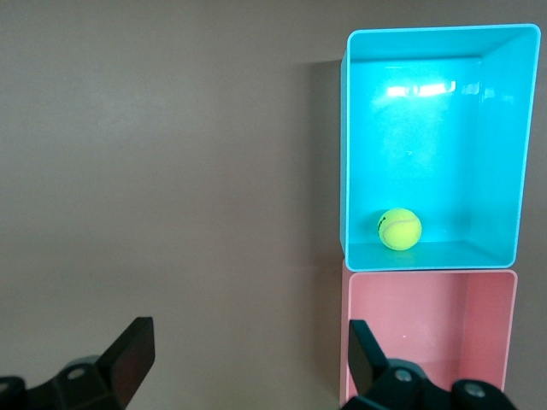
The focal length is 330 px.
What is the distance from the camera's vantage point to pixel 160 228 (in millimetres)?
566

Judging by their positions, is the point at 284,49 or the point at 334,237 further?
the point at 334,237

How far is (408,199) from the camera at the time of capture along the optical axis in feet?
1.818

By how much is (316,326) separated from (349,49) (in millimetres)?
460

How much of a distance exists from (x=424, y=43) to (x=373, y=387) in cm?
48.8

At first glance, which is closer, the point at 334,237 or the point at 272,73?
the point at 272,73

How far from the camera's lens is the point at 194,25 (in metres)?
0.506

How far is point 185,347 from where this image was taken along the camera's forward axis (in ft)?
1.988

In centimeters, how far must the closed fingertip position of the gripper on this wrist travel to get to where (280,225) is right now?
40.0

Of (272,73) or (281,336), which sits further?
(281,336)

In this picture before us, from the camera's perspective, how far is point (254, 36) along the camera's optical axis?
20.00 inches

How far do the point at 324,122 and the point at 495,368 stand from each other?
18.73 inches

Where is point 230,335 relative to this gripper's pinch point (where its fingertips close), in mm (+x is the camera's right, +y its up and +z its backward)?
(-72, -175, -437)

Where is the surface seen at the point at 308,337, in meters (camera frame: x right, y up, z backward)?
(0.061, -0.239, -0.600)

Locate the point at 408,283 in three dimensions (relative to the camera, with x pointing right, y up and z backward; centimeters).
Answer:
(23.3, -13.5, -57.8)

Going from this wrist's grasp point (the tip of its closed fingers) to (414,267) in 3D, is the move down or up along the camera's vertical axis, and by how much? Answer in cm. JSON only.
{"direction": "down", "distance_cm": 2.9}

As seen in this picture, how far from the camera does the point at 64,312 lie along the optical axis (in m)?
0.597

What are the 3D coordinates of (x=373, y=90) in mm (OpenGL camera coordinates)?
(154, 183, -522)

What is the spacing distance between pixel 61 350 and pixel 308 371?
46.4 centimetres

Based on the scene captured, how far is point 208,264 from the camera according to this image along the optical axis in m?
0.576

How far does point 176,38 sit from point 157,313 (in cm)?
46.6

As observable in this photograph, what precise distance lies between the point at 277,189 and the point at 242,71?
19.5 centimetres

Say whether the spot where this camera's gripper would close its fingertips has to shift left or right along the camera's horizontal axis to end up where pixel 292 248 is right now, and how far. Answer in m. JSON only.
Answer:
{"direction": "right", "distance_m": 0.040}

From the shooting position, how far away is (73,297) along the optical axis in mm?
591

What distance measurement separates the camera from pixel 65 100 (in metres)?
0.529
